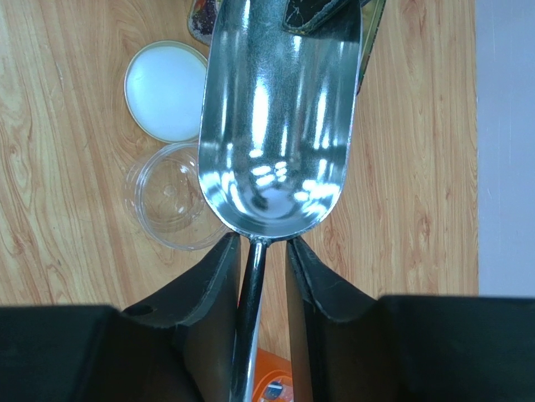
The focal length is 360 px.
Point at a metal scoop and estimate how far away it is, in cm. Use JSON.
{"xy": [282, 74], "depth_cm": 12.9}
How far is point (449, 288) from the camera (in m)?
0.60
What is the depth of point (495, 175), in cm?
58.4
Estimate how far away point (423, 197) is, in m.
0.53
